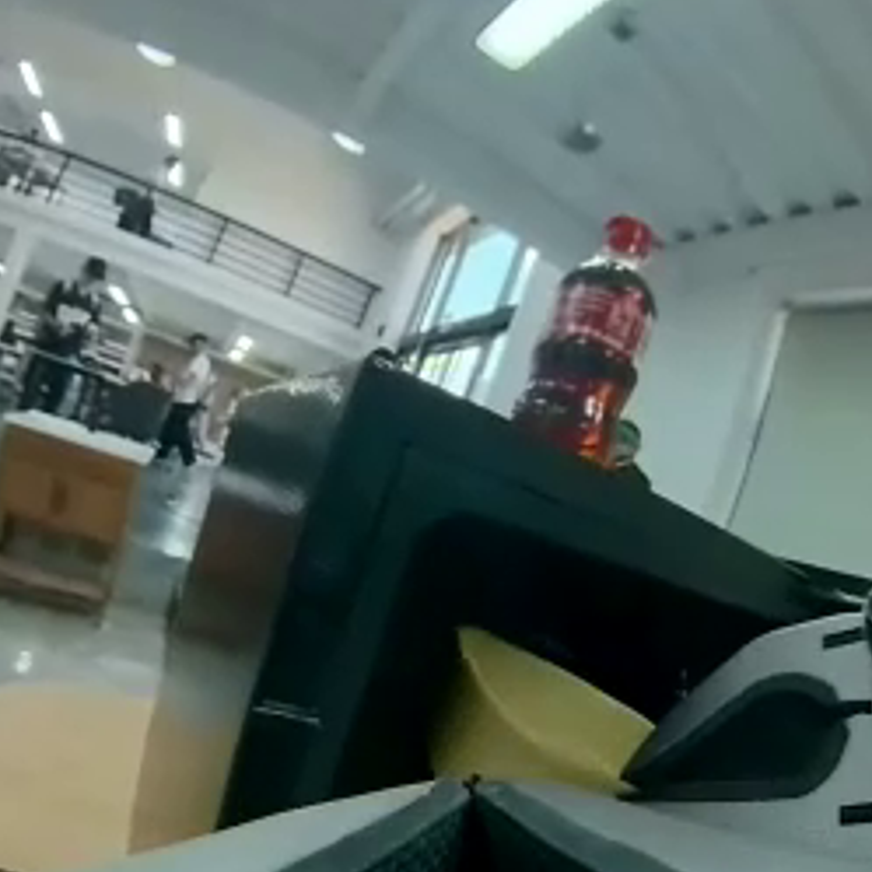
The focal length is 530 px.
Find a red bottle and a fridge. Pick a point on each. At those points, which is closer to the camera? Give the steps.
Red bottle: at (586, 334), depth ≈ 26.4 cm
Fridge: at (365, 572), depth ≈ 16.4 cm
Compare the depths: 16.4 < 26.4
Closer to the camera: fridge
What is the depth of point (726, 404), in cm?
238.8
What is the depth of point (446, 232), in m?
4.753
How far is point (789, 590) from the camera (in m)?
0.295
